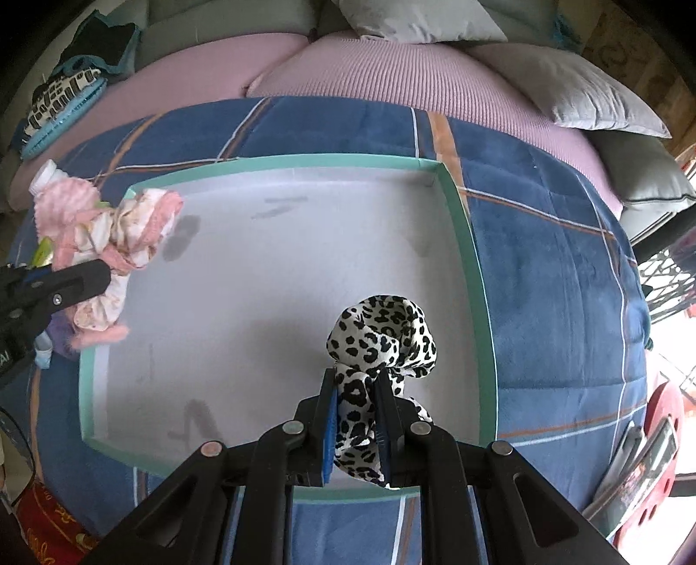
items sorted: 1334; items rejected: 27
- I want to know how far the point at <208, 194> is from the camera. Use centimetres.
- 20.1 cm
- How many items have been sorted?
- 1334 items have been sorted.
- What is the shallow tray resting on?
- It is resting on a blue cloth with brown and white stripes.
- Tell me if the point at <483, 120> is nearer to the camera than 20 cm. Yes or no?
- no
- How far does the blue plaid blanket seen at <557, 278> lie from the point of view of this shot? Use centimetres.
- 18.8 cm
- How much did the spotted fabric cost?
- Can't tell from the photo.
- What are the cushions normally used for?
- They are used for resting or leaning on comfortably.
